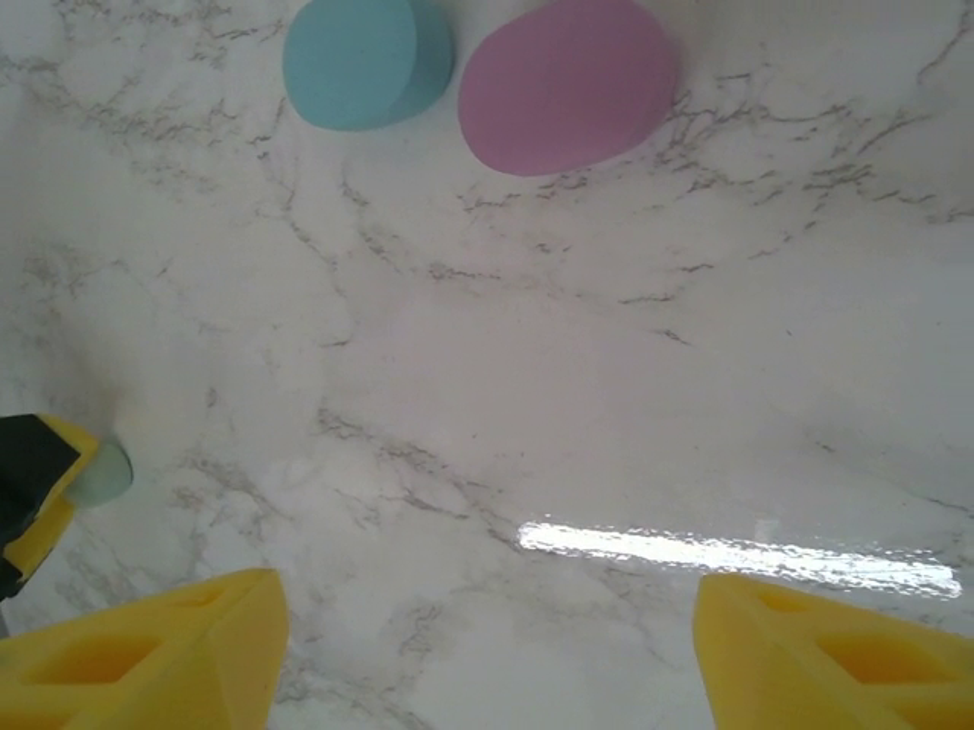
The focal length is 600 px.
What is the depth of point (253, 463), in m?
0.311
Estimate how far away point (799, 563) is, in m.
0.176
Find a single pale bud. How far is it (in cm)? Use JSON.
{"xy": [101, 473], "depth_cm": 37.2}
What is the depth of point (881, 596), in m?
0.166
